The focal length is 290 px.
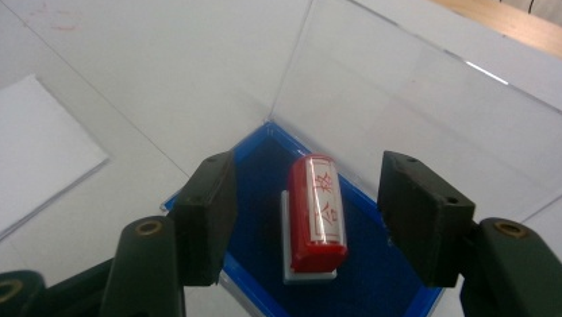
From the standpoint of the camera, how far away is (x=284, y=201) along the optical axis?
0.502 ft

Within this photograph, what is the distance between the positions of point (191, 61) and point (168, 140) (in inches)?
3.11

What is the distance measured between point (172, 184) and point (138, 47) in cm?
13.6

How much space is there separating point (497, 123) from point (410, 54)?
9.0 cm

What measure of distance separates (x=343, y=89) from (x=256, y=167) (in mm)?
104

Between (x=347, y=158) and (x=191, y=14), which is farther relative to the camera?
(x=191, y=14)

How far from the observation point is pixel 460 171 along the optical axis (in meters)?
0.197

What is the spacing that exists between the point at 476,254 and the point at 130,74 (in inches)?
9.67

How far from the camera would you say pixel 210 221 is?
0.072m

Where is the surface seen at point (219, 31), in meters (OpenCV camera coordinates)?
(-0.055, -0.113, 0.260)

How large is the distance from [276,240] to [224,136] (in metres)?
0.084

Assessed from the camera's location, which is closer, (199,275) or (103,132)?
(199,275)

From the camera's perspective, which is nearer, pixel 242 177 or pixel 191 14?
pixel 242 177

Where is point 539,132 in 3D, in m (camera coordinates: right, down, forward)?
(0.194, -0.019, 0.218)

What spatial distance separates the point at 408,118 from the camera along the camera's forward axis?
0.219 meters

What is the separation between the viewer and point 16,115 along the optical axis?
202 mm

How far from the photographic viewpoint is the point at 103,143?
0.195m

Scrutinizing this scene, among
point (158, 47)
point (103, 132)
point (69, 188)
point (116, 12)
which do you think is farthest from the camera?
point (116, 12)

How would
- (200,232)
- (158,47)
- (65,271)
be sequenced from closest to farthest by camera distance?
(200,232), (65,271), (158,47)

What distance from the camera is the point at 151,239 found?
0.208 ft

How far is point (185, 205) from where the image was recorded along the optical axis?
70 millimetres

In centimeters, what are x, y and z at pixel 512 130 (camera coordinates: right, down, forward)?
(17.4, -2.1, 21.8)

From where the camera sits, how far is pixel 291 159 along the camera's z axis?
17.8cm
